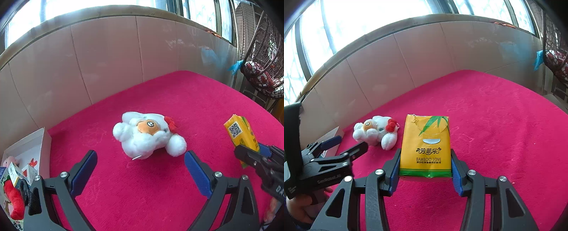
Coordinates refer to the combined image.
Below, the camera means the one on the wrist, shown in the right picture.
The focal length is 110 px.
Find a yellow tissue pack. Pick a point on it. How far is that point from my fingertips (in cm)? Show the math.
Where the fingertips would meet: pixel (425, 153), depth ≈ 12.9 cm
Yellow tissue pack: pixel (426, 145), depth ≈ 10.2 cm
Forward = object depth − fingertip depth = 10.2 − 12.9 = -2.7 cm
Right of the fingertips ≈ 0.1 cm
Down from the fingertips ≈ -1.5 cm
Total distance = √(forward² + right² + down²) = √((-2.7)² + 0.1² + (-1.5)²) = 3.1 cm
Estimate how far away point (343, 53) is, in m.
0.280
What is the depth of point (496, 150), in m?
0.130
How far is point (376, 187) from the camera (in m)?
0.058
